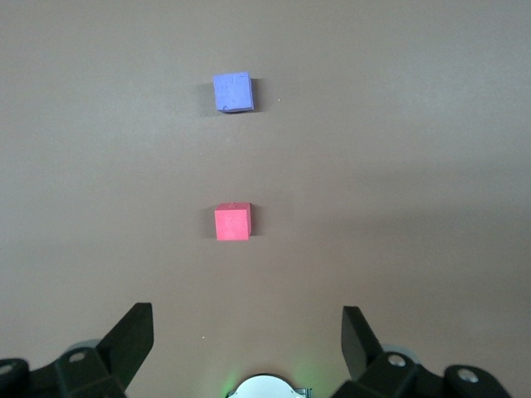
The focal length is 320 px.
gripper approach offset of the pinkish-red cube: 0.436m
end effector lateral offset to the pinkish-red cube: left 0.058m
